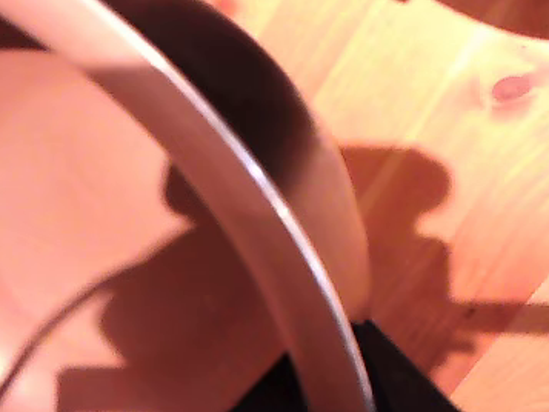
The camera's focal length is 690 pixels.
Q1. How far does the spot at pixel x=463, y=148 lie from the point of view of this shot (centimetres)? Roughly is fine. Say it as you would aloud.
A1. Thirty-four centimetres

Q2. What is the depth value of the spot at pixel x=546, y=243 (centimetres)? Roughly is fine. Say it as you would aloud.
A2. Thirty-four centimetres

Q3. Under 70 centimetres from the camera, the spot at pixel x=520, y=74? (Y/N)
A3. Y

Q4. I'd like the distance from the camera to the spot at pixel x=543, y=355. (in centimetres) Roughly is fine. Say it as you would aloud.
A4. Thirty-five centimetres

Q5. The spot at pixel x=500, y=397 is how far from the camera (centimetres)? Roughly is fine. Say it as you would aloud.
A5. Thirty-six centimetres

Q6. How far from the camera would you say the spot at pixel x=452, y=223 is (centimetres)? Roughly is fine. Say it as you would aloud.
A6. Thirty-five centimetres

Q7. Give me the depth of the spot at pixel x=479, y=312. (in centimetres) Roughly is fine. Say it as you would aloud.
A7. Thirty-five centimetres

